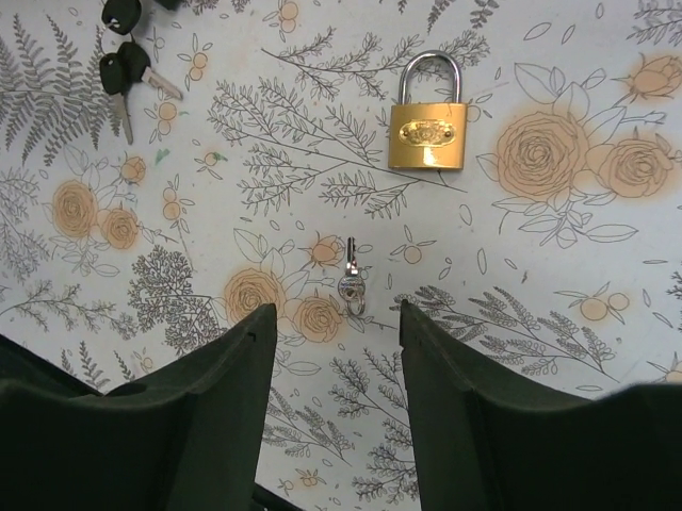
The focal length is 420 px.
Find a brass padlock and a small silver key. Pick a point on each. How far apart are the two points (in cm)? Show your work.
Brass padlock: at (426, 132), depth ≈ 20.1 cm
Small silver key: at (351, 286), depth ≈ 23.0 cm
Offset in the image plane ≈ 8.4 cm
Depth offset = 23.0 - 20.1 = 2.9 cm
Distance = √(offset in the image plane² + depth offset²) = √(8.4² + 2.9²) = 8.9 cm
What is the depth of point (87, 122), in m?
0.274
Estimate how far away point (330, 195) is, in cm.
23.0
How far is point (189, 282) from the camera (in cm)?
26.1
